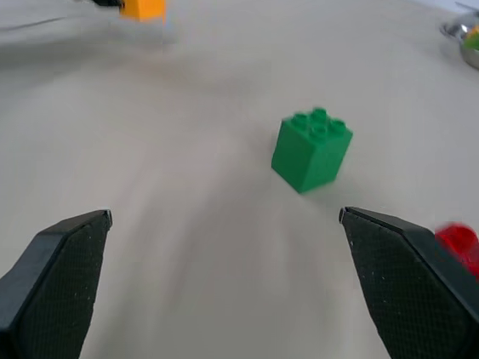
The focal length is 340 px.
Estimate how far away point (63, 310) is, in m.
0.068
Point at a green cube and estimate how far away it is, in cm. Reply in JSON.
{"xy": [314, 140], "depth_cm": 19.4}
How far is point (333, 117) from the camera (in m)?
0.285
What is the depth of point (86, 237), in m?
0.085
